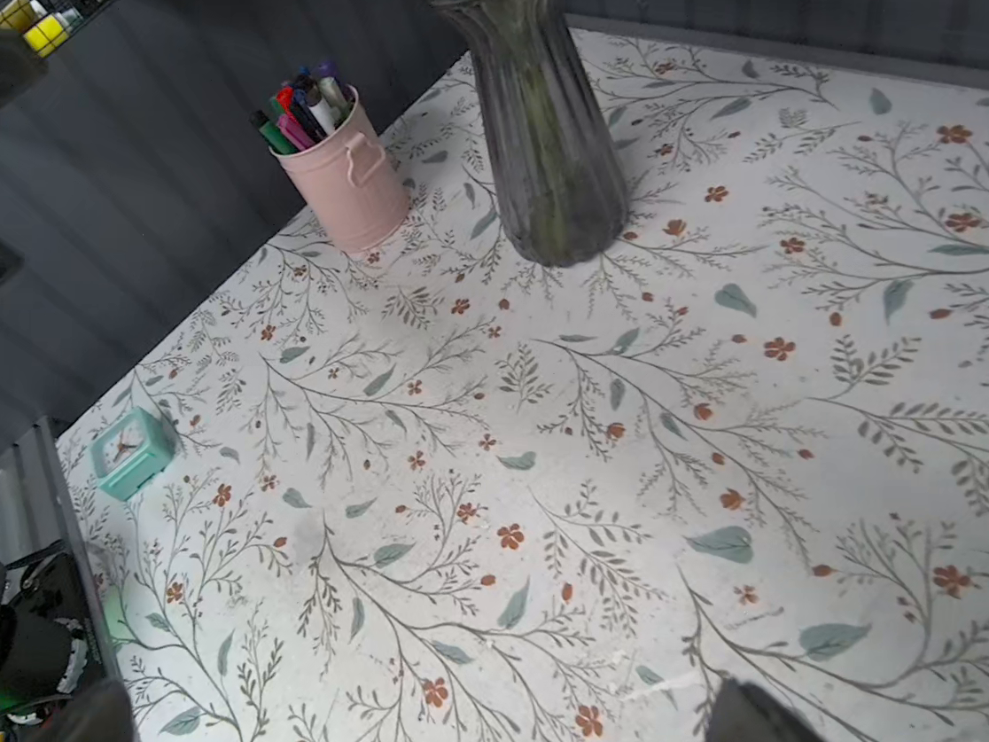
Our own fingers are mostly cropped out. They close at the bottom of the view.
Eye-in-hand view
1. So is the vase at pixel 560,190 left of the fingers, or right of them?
right
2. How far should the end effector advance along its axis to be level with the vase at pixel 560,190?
roughly 38.1 centimeters
